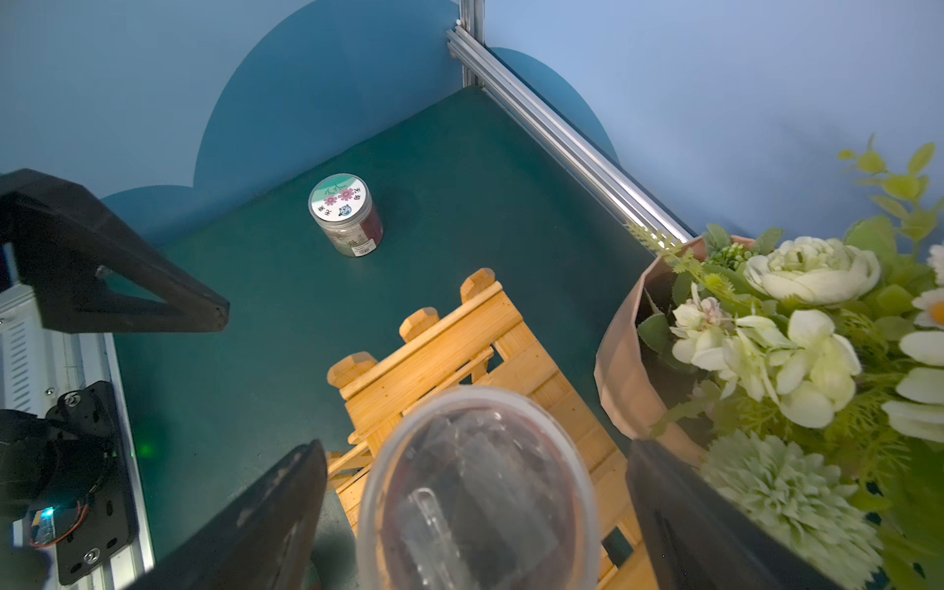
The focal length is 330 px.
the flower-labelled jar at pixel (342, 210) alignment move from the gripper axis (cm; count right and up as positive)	(-18.3, -3.8)
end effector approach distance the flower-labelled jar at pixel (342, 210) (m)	0.382
